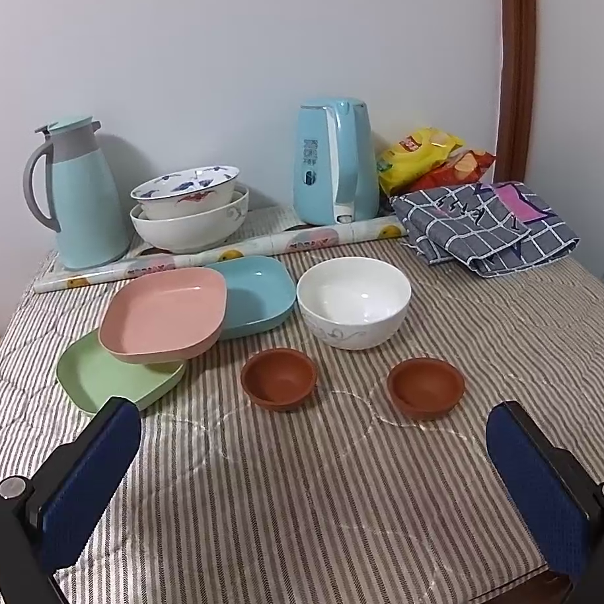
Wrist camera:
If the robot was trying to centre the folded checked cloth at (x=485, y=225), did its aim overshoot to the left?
yes
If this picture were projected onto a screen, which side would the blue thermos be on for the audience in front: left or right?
left
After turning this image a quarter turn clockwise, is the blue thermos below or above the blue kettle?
above
